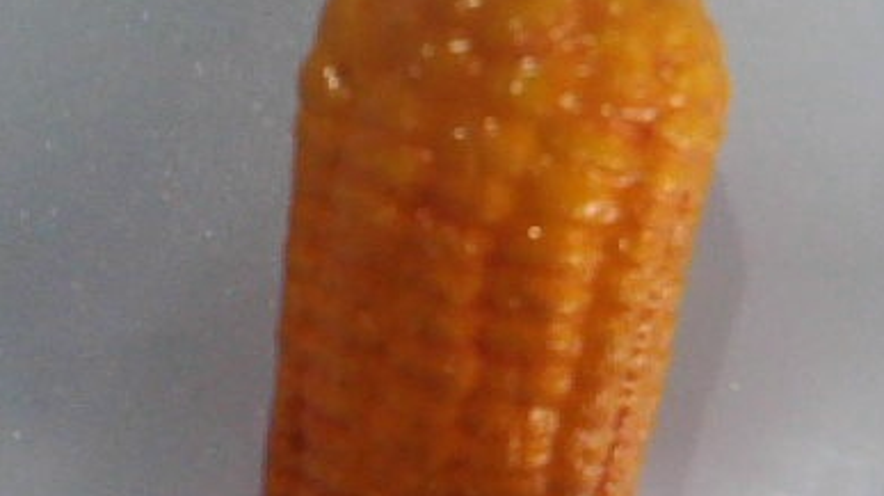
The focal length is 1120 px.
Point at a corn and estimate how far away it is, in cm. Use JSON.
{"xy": [515, 76], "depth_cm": 10.4}
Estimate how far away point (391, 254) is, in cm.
10.9
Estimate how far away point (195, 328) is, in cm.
15.8
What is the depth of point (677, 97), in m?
0.109
